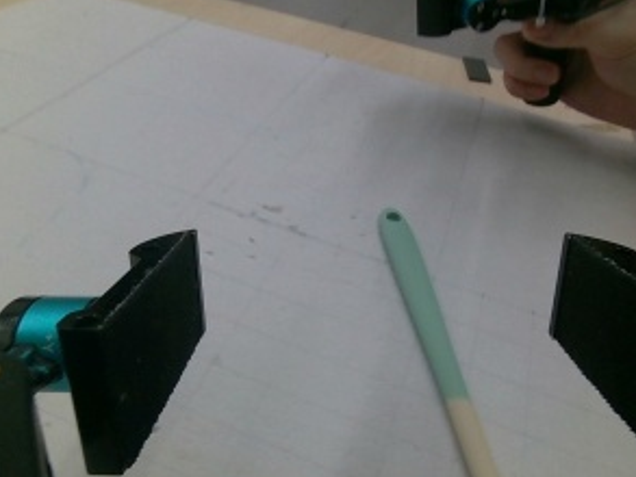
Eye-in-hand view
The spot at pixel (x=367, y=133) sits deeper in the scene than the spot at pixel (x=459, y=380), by 13.0 cm.
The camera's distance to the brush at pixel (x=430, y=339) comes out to 18.3 cm.
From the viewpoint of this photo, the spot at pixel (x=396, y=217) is 23.5 cm away.
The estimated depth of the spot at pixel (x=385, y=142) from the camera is 29.7 cm.
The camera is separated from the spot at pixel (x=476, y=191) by 26.7 cm.
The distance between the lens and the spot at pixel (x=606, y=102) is 28.6 cm.
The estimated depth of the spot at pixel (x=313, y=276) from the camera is 20.9 cm.
